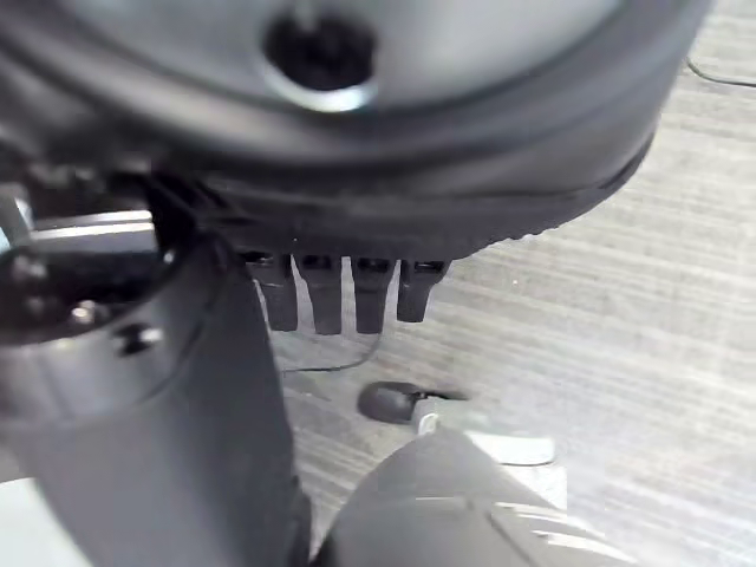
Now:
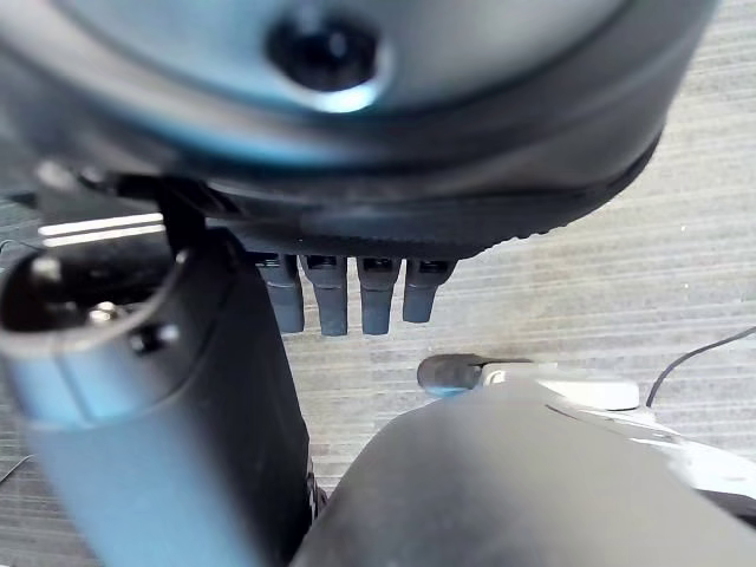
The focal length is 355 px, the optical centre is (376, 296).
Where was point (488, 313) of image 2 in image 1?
[621, 409]
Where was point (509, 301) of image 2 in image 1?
[651, 407]
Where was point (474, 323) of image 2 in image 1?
[601, 412]
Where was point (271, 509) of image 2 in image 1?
on the gripper
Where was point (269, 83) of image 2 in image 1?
moved
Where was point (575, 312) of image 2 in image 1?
[716, 447]
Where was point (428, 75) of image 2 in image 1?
moved
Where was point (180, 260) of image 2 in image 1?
on the gripper
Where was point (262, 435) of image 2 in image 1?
on the gripper
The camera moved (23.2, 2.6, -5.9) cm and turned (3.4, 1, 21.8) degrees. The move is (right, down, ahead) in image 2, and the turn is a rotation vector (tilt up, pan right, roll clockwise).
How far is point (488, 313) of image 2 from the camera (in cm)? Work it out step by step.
In image 1: (621, 409)
Lens distortion: small
Corrected for the turn = (621, 409) rotated by (-3.4, -1, -21.8) degrees = (643, 332)
Shift in x = 643 - 488 = 155 px
Pixels from centre = 643 - 376 = 267 px
Depth = (focal length × move right - pixels from centre × move ahead) / shift = (355 × 23.2 - 267 × (-5.9)) / 155 = (8236 - (-1575.3)) / 155 = 9811.3 / 155 = 63.3 cm
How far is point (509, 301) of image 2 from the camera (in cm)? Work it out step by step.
In image 1: (651, 407)
Lens distortion: small
Corrected for the turn = (651, 407) rotated by (-3.4, -1, -21.8) degrees = (670, 319)
Shift in x = 670 - 509 = 161 px
Pixels from centre = 670 - 376 = 294 px
Depth = (focal length × move right - pixels from centre × move ahead) / shift = (355 × 23.2 - 294 × (-5.9)) / 161 = (8236 - (-1734.6)) / 161 = 9970.6 / 161 = 61.9 cm
